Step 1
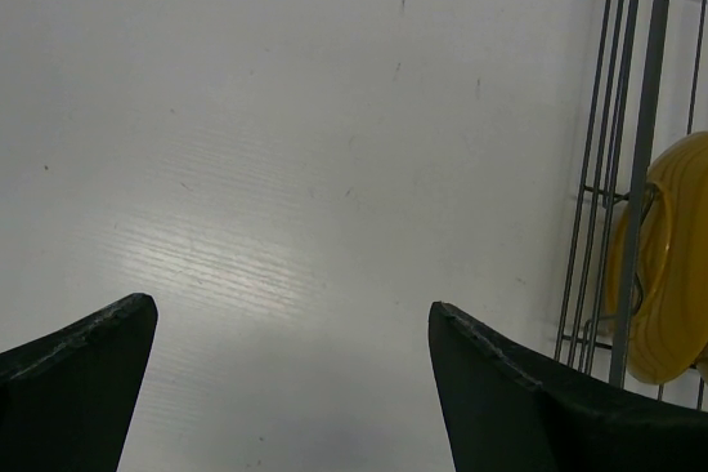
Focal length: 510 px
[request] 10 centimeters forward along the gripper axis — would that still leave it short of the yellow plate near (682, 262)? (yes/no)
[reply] no
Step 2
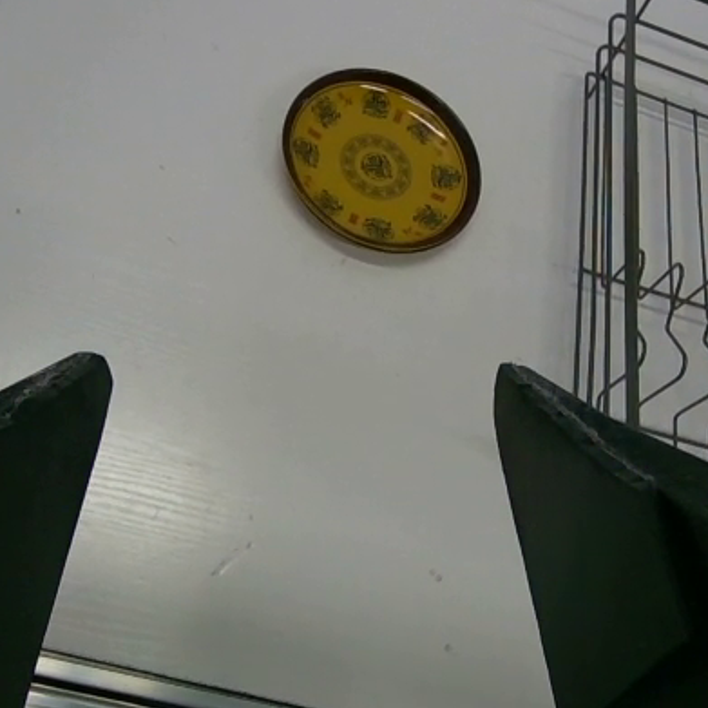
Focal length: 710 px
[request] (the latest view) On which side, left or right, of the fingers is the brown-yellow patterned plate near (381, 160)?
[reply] right
